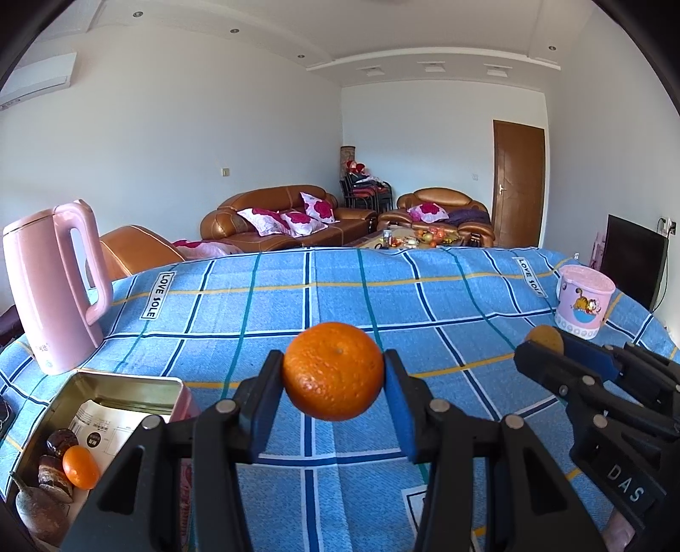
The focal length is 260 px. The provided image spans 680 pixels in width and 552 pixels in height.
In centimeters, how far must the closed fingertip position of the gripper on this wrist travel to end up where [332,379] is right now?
3.4

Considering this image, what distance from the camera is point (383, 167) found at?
12.951 feet

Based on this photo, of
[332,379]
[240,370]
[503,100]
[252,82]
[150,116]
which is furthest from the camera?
[503,100]

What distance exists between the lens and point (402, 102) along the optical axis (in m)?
3.35

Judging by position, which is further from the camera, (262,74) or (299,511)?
(262,74)

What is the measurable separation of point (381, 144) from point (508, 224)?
246.0 cm

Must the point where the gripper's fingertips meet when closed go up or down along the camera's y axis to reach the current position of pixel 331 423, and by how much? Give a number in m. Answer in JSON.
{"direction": "down", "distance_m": 0.068}

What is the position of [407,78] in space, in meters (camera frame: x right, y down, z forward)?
(1.229, -3.471, 3.060)

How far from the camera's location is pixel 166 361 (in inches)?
9.61

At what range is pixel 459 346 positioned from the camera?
260 millimetres

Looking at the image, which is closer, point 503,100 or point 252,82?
point 252,82

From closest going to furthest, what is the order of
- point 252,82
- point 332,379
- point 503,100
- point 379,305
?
point 332,379
point 379,305
point 252,82
point 503,100

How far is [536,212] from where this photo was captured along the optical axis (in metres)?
3.04

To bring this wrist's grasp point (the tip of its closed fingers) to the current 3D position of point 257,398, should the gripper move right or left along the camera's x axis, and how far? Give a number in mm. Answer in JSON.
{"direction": "left", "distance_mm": 26}

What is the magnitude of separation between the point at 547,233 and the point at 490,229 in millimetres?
1382

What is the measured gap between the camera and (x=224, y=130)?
220.6 centimetres

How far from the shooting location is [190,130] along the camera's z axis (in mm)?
1879

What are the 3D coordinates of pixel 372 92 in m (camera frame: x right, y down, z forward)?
(0.695, -3.416, 3.485)

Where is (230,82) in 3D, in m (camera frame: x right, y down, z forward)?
(-1.134, -2.307, 2.016)

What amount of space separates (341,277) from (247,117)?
3.00 m

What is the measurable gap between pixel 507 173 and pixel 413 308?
13.793 ft

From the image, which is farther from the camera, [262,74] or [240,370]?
[262,74]

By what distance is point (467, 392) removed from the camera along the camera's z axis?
20.1 cm

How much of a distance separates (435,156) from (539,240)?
7.198 ft

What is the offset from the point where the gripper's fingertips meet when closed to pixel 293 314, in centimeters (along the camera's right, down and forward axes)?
(-4.7, -0.6, 18.5)

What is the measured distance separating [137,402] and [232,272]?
9.22 inches

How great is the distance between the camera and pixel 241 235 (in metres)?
2.13
